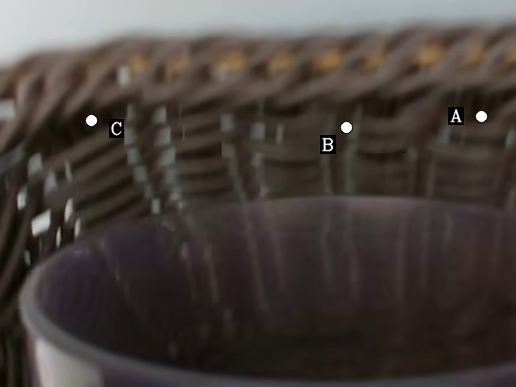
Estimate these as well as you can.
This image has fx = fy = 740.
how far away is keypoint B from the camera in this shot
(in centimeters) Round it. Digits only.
16
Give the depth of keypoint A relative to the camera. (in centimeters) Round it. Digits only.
16
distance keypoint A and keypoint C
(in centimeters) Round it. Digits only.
8
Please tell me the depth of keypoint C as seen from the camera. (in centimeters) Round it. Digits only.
16
